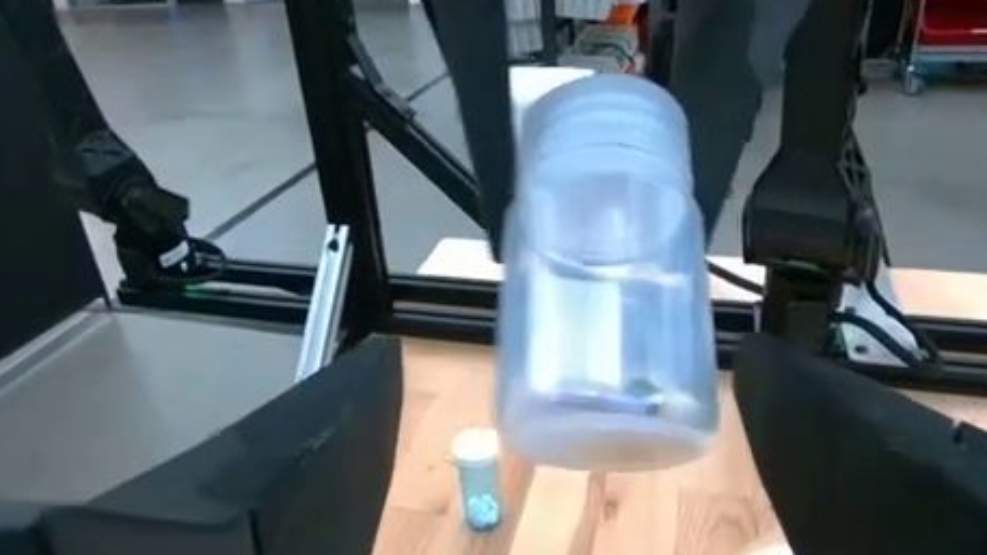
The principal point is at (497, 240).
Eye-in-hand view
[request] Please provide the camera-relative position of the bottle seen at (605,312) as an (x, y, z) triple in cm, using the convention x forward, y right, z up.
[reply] (10.1, 1.6, -1.0)
